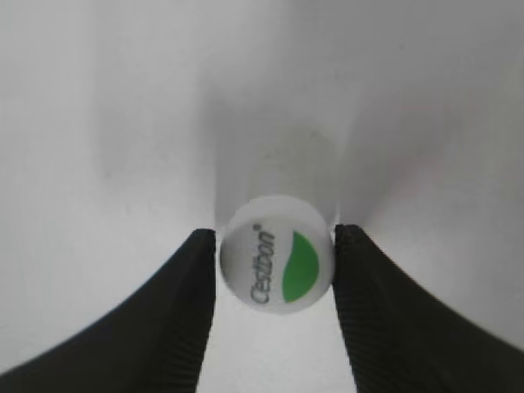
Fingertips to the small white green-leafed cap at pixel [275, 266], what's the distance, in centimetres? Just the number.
1.3
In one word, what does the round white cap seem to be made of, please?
Plastic
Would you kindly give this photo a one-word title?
Grasping
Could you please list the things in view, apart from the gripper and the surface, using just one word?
Bottle
